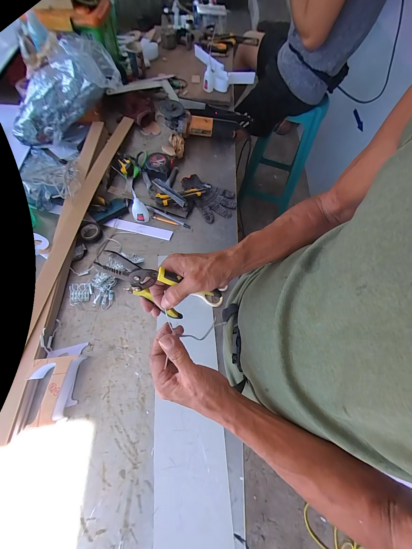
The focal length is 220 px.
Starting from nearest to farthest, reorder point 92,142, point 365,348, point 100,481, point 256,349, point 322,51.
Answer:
point 365,348, point 256,349, point 100,481, point 92,142, point 322,51

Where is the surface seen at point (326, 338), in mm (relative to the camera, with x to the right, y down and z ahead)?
(138, 73, 246)

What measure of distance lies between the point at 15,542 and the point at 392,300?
0.714m

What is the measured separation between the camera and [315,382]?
253mm

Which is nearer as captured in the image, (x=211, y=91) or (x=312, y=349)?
(x=312, y=349)

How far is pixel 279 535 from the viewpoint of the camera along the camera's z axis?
3.040 ft

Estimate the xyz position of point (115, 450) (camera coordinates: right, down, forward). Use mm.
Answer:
(-177, 343, 420)

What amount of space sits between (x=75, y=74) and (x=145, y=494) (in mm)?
1015

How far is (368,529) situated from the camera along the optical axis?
226mm

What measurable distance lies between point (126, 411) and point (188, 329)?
0.699 ft

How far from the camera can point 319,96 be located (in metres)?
0.988

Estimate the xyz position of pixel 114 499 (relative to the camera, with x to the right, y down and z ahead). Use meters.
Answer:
(-0.165, 0.407, 0.389)

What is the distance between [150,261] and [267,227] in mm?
357

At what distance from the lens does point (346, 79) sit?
3.325 feet

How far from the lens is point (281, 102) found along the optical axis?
0.956 meters

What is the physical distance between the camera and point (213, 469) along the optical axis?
16.24 inches

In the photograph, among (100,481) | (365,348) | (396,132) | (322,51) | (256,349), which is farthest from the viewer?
(322,51)

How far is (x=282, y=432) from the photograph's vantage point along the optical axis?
273 millimetres

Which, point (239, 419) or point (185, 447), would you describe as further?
point (185, 447)

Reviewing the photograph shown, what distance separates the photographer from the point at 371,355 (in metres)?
0.187

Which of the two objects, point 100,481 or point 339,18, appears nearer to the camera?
point 100,481

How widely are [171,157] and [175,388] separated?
71.8 centimetres

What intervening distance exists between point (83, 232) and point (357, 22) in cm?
115.8
